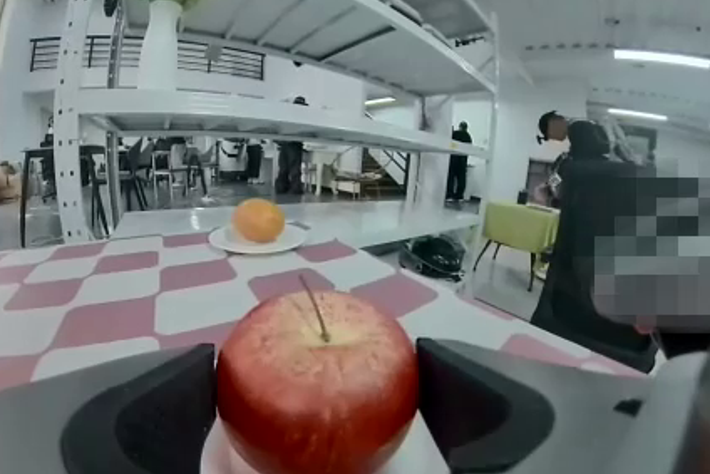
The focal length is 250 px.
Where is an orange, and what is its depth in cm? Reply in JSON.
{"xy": [260, 220], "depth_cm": 36.1}
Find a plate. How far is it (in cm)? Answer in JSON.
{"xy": [221, 237], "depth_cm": 38.0}
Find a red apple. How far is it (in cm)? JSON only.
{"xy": [315, 412], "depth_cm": 5.9}
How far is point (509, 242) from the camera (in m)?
2.00
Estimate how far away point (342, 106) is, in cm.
428.5
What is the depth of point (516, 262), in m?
2.72
